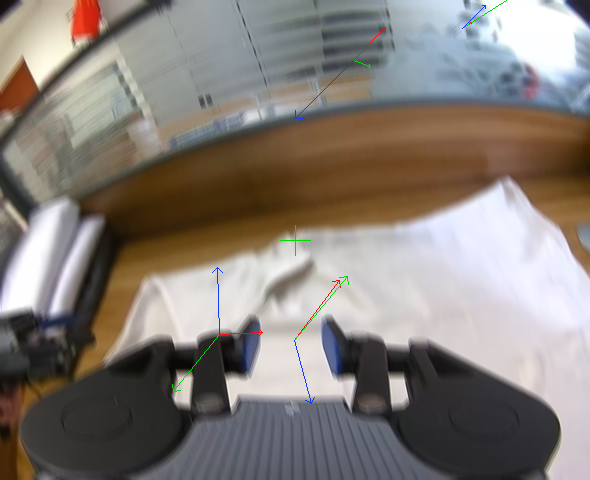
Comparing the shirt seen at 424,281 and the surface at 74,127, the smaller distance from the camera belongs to the shirt seen at 424,281.
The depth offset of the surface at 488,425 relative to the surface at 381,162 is -328 mm.
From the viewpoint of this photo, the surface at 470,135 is 322 mm away.
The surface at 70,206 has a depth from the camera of 363 mm.
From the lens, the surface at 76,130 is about 345 mm away.
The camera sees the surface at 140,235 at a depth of 475 mm.
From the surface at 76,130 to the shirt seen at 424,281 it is 600 mm.
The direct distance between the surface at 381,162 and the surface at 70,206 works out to 525 mm.
